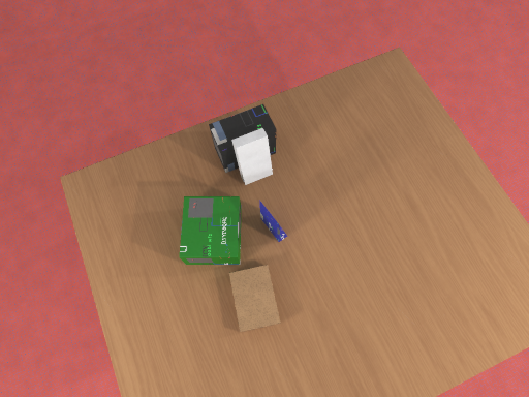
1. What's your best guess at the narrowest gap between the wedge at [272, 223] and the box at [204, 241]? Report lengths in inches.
1.6
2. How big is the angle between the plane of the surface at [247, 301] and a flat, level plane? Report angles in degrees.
0
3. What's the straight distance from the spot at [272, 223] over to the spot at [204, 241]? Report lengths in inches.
5.3
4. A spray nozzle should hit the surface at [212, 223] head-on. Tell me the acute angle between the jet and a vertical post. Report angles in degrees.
0
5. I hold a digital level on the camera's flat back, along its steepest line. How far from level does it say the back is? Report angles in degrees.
21
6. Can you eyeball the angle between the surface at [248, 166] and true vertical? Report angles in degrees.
13
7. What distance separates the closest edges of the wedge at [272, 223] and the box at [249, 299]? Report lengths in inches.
2.2
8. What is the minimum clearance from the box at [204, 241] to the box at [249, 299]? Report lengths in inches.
0.6
